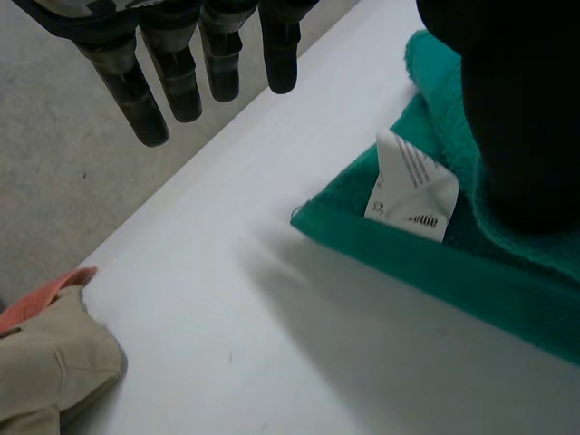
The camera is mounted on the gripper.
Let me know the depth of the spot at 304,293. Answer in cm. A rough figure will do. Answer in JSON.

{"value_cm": 19}

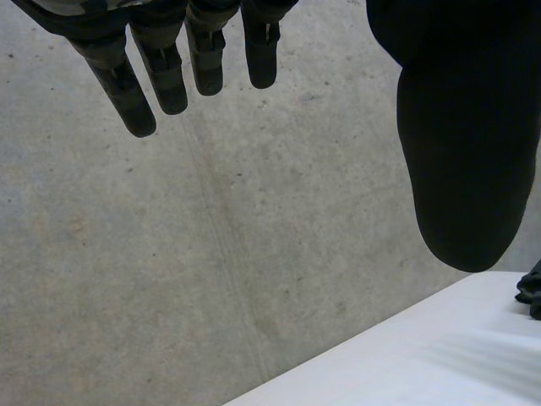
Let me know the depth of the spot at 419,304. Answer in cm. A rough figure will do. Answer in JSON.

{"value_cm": 81}

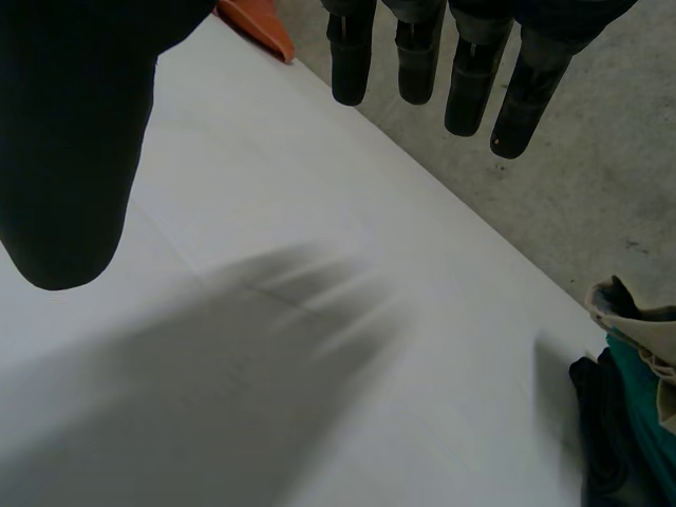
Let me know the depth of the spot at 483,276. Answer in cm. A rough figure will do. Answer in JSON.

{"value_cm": 44}

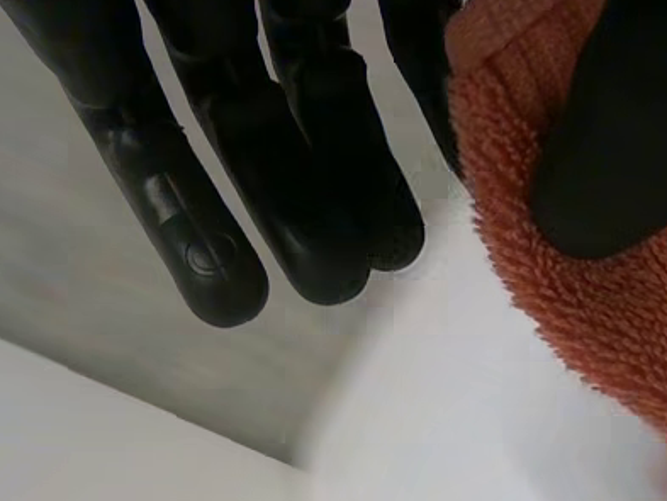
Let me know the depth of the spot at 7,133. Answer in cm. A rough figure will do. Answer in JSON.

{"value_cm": 60}

